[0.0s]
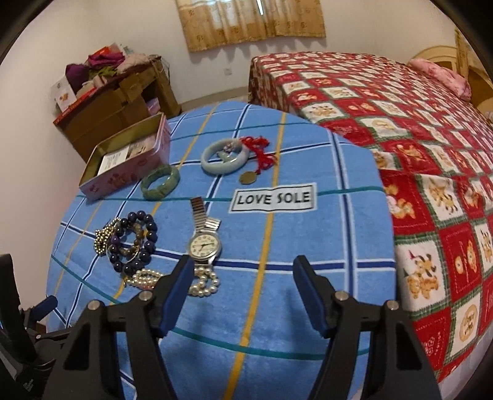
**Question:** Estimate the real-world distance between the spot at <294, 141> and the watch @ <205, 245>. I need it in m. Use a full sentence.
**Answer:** As the crow flies, the spot at <294, 141> to the watch @ <205, 245> is 0.183 m.

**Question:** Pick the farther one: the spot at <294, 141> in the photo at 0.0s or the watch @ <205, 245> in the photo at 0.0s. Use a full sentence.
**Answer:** Comparing the watch @ <205, 245> in the photo at 0.0s and the spot at <294, 141> in the photo at 0.0s, the more distant object is the spot at <294, 141> in the photo at 0.0s.

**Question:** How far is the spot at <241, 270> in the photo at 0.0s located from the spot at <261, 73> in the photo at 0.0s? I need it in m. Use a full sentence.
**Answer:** As the crow flies, the spot at <241, 270> in the photo at 0.0s to the spot at <261, 73> in the photo at 0.0s is 0.972 m.

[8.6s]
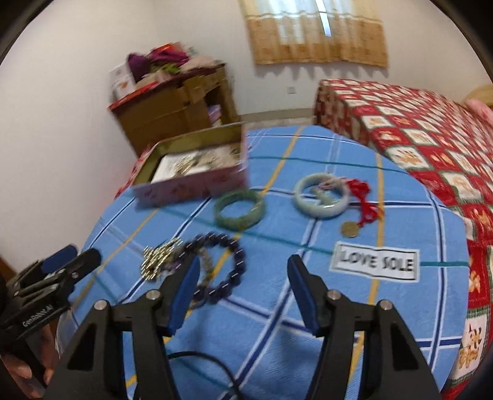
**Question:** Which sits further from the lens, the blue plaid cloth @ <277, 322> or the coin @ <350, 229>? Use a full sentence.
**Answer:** Between the coin @ <350, 229> and the blue plaid cloth @ <277, 322>, the one lying at greater depth is the coin.

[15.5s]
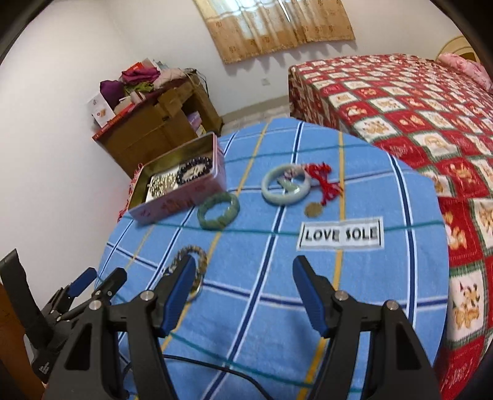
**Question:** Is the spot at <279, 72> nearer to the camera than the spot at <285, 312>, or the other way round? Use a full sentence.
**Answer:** Between the spot at <285, 312> and the spot at <279, 72>, the lens is nearest to the spot at <285, 312>.

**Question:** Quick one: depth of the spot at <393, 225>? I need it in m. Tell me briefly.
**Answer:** The spot at <393, 225> sits 0.147 m from the camera.

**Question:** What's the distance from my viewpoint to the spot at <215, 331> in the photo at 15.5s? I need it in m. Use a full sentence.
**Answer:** Relative to the camera, the spot at <215, 331> in the photo at 15.5s sits at a depth of 0.170 m.

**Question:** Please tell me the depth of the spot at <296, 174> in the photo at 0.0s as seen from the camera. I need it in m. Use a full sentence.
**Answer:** The spot at <296, 174> in the photo at 0.0s has a depth from the camera of 0.214 m.

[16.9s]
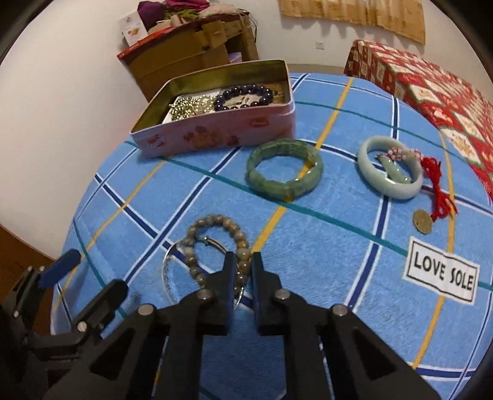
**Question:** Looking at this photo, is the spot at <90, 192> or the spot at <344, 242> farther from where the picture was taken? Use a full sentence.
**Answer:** As for the spot at <90, 192> and the spot at <344, 242>, the farther away is the spot at <90, 192>.

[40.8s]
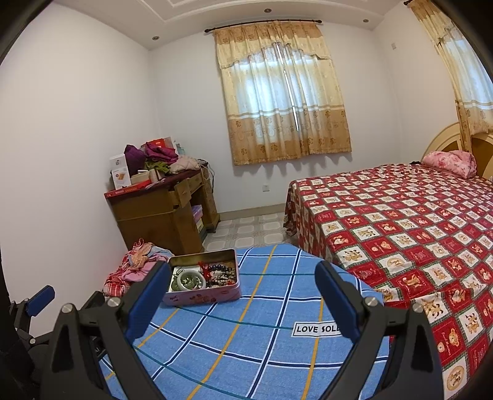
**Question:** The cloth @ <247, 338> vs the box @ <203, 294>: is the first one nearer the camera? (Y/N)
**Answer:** Y

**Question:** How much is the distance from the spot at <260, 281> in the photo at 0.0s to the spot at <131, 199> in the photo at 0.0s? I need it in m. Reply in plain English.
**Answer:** Straight-line distance, the spot at <260, 281> in the photo at 0.0s to the spot at <131, 199> in the photo at 0.0s: 0.244 m.

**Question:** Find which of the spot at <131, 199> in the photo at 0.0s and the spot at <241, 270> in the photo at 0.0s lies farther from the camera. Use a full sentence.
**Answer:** Between the spot at <131, 199> in the photo at 0.0s and the spot at <241, 270> in the photo at 0.0s, the more distant from the lens is the spot at <131, 199> in the photo at 0.0s.

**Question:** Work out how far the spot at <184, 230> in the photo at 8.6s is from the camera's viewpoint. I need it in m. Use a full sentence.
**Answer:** The distance from the camera to the spot at <184, 230> in the photo at 8.6s is 0.246 m.

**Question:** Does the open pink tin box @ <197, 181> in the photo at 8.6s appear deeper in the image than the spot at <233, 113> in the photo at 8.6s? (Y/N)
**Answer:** N

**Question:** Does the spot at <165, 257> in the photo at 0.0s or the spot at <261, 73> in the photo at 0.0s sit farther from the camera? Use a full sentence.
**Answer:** Comparing how far the spot at <165, 257> in the photo at 0.0s and the spot at <261, 73> in the photo at 0.0s are from the camera, the farther is the spot at <261, 73> in the photo at 0.0s.

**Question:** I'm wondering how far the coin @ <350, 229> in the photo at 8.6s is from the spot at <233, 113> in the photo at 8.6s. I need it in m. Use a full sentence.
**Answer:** The real-world distance between the spot at <233, 113> in the photo at 8.6s and the coin @ <350, 229> in the photo at 8.6s is approximately 2.017 m.

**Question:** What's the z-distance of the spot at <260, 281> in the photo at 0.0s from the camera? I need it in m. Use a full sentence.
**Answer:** The picture puts the spot at <260, 281> in the photo at 0.0s at a depth of 0.157 m.

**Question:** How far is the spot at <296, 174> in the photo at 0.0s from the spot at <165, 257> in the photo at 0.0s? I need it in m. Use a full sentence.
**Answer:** The real-world distance between the spot at <296, 174> in the photo at 0.0s and the spot at <165, 257> in the photo at 0.0s is approximately 0.179 m.

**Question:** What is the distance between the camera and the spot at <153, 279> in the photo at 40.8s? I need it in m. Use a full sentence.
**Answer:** Along the camera's viewing axis, the spot at <153, 279> in the photo at 40.8s is 0.093 m out.

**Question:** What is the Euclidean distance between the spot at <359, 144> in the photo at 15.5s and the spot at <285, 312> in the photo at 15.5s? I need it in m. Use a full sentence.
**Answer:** The spot at <359, 144> in the photo at 15.5s and the spot at <285, 312> in the photo at 15.5s sit about 0.263 m from each other.

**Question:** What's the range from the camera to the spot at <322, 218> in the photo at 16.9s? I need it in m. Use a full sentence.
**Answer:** The distance between the lens and the spot at <322, 218> in the photo at 16.9s is 0.133 m.

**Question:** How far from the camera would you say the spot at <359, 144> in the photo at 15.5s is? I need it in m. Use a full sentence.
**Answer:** The estimated depth of the spot at <359, 144> in the photo at 15.5s from the camera is 0.243 m.

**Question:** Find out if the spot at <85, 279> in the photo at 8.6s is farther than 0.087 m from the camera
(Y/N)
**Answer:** Y

